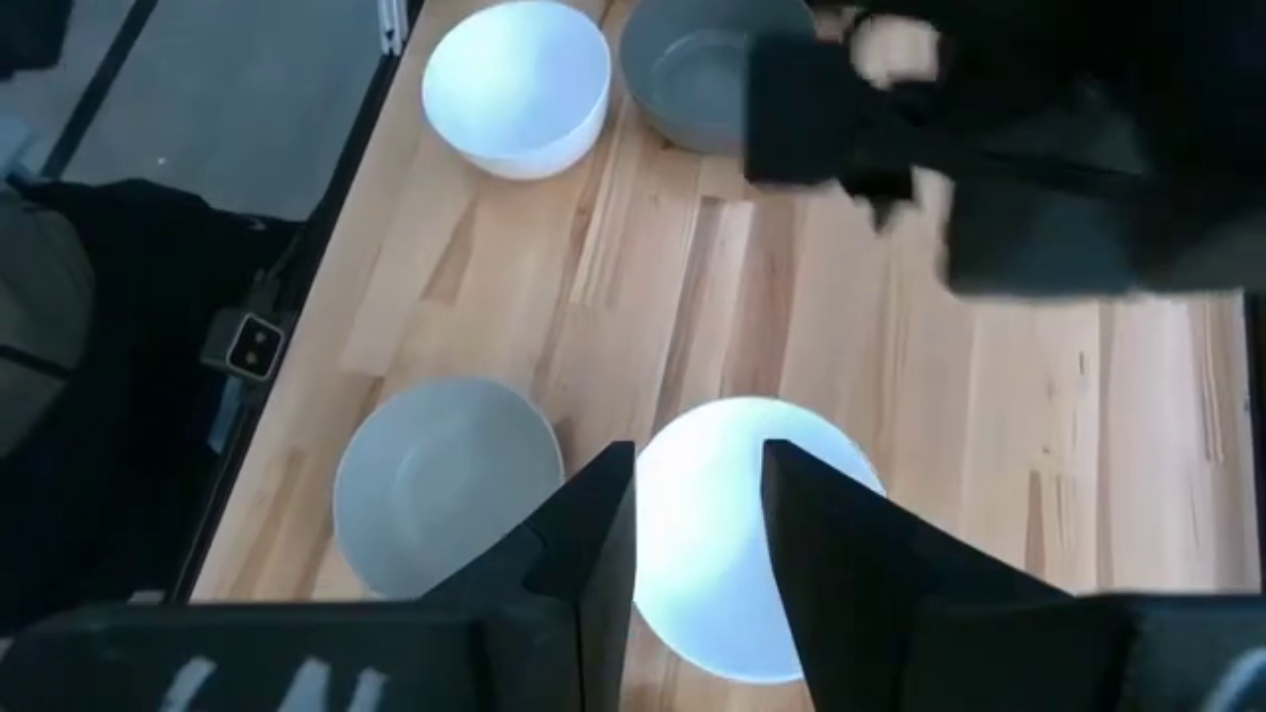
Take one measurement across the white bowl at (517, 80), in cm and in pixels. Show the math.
True size ≈ 15.3 cm
Edges: (422, 89), (608, 89)
Size in pixels = 608 - 422 = 186 px
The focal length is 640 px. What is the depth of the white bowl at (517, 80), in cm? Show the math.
Depth = focal length * true size / size in pixels = 640 * 15.3 / 186 = 52.6 cm
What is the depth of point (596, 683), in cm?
7.0
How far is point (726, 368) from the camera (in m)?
0.486
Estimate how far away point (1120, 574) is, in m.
0.417
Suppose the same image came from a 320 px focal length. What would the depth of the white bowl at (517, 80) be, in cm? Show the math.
Depth = focal length * true size / size in pixels = 320 * 15.3 / 186 = 26.3 cm
